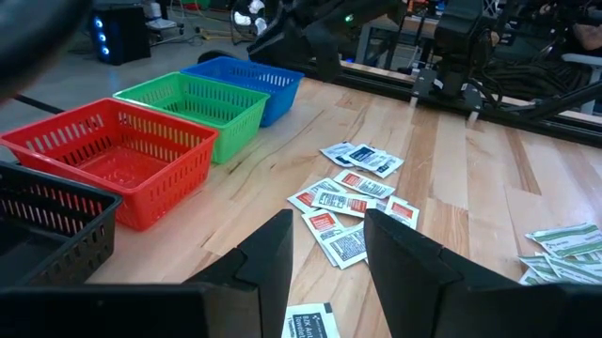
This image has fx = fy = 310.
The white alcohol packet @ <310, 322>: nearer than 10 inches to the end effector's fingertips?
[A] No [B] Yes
B
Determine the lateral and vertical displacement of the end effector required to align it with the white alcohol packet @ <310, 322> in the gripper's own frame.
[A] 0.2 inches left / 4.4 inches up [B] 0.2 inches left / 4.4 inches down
B
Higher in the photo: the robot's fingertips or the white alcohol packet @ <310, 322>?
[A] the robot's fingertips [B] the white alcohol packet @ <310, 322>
A
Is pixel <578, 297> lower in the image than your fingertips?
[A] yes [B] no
A
